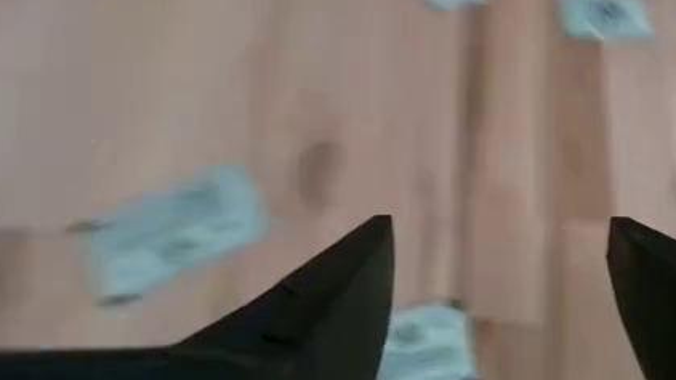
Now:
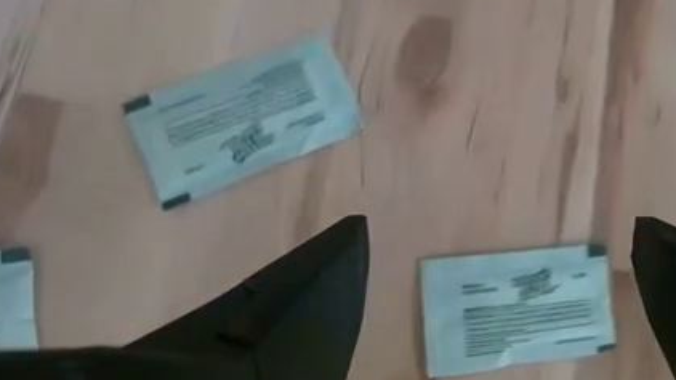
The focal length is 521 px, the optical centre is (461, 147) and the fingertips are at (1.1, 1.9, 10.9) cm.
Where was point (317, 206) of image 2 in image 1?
[235, 290]
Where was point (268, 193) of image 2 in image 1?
[193, 284]
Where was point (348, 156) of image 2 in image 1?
[258, 250]
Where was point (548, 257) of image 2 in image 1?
[416, 314]
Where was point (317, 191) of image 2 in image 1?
[234, 279]
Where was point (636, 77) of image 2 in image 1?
[478, 173]
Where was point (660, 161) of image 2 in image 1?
[501, 233]
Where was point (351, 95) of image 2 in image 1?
[259, 205]
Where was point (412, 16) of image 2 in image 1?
[303, 143]
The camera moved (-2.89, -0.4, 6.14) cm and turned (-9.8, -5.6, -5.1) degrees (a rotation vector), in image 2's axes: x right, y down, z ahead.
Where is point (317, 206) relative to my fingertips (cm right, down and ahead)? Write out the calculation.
In image 1: (235, 290)
Lens distortion: small, but the parallax is too slight for a reliable depth
Depth by eye: about 15.2 cm
Right of the camera = (x - centre x) * depth / focal length = (317 - 461) * 15.2 / 521 = -4.2 cm
Down from the camera = (y - centre y) * depth / focal length = (206 - 147) * 15.2 / 521 = 1.7 cm
Offset = (right, down, depth) - fingertips = (-4.2, 1.7, 15.2) - (1.1, 1.9, 10.9) = (-5.3, -0.2, 4.3) cm
Between the fingers? no
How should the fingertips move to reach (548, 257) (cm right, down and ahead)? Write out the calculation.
In image 1: (416, 314)
Lens distortion: small
Corrected for the turn = (416, 314) rotated by (9.8, 5.6, 5.1) degrees = (458, 217)
Disparity in x = 458 - 548 = -90 px
Pixels from centre = 458 - 461 = -3 px
Depth = (focal length * move right - pixels from centre * move ahead) / disparity = (521 * (-2.89) - (-3) * 6.14) / (-90) = (-1505.69 - (-18.42)) / (-90) = -1487.27 / (-90) = 16.5 cm
Right of the camera = (x - centre x) * depth / focal length = (548 - 461) * 16.5 / 521 = 2.8 cm
Down from the camera = (y - centre y) * depth / focal length = (257 - 147) * 16.5 / 521 = 3.5 cm
Offset = (right, down, depth) - fingertips = (2.8, 3.5, 16.5) - (1.1, 1.9, 10.9) = (1.7, 1.6, 5.6) cm
Between the fingers? no
